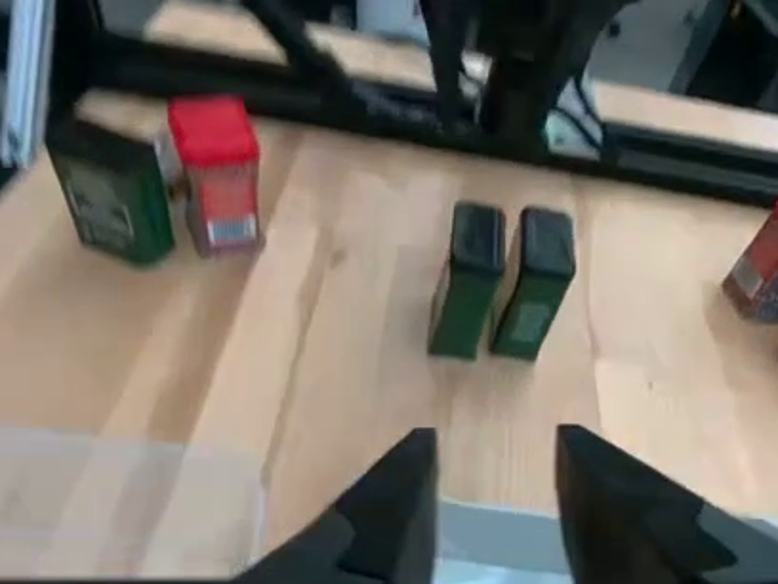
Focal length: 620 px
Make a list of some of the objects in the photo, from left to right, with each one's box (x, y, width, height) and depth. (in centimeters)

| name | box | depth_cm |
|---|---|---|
| green tin | [48, 118, 126, 149] | 35.6 |
| red-capped spice container | [168, 97, 93, 159] | 36.7 |
| green tin | [429, 202, 76, 157] | 33.9 |
| green tin | [490, 206, 86, 155] | 34.5 |

